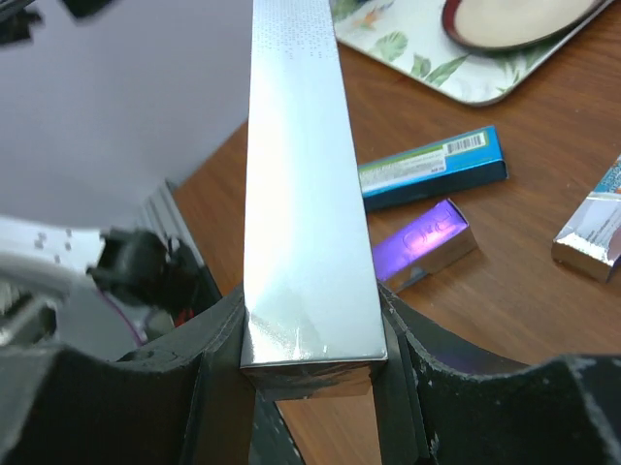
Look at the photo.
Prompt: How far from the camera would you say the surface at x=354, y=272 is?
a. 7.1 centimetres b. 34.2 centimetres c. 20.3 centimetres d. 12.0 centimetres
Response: d

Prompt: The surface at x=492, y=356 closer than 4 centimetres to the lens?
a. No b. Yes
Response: a

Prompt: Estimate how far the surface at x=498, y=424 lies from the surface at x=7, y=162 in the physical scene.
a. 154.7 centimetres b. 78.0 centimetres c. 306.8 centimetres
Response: b

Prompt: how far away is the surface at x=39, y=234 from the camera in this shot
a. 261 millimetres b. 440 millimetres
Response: b

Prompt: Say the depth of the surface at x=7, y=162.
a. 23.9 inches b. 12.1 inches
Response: a

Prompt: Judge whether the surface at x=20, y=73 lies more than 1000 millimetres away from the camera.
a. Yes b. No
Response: b

